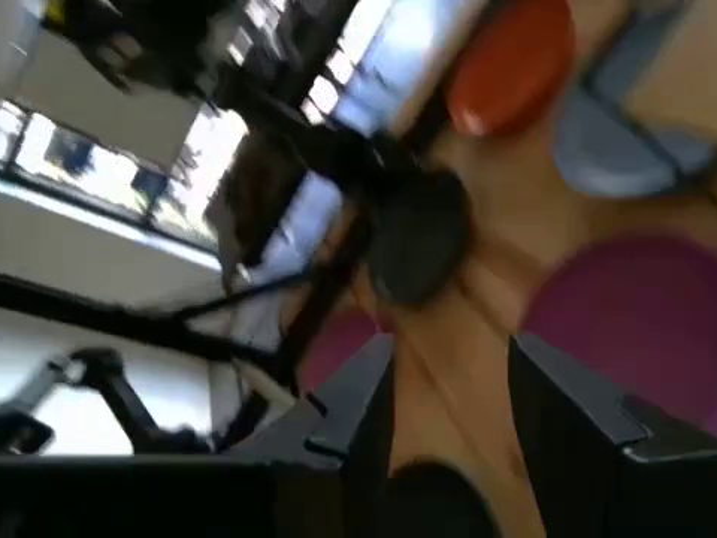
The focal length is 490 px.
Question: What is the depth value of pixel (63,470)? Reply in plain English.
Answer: It's about 3.7 cm away.

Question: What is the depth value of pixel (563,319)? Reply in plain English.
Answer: It's about 42.1 cm away.

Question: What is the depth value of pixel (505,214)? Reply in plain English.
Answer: It's about 54.6 cm away.

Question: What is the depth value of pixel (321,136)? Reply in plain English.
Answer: It's about 67.8 cm away.

